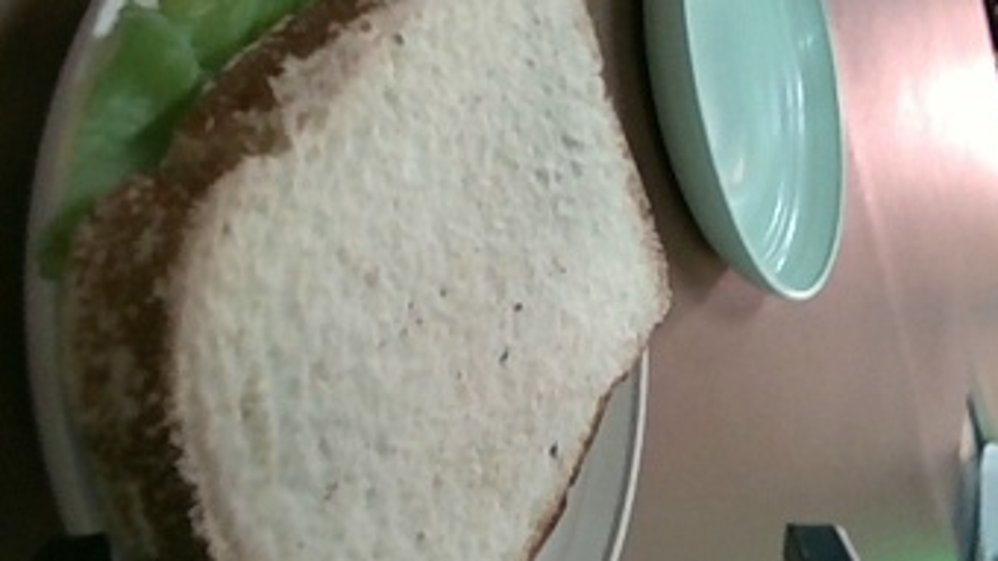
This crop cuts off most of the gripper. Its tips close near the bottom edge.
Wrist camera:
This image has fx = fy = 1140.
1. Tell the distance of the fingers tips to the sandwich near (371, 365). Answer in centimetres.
About 3.0 centimetres.
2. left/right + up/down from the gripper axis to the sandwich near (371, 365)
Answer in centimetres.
Move the gripper 1.3 centimetres to the left and 2.6 centimetres up.
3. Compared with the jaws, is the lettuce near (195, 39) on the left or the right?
That's left.
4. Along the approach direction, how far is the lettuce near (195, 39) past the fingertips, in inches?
1.0 inches.
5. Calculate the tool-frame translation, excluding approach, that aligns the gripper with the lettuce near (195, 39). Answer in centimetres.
To line the gripper up with the lettuce near (195, 39) in its own frame, it should move 4.4 centimetres to the left and 7.4 centimetres up.
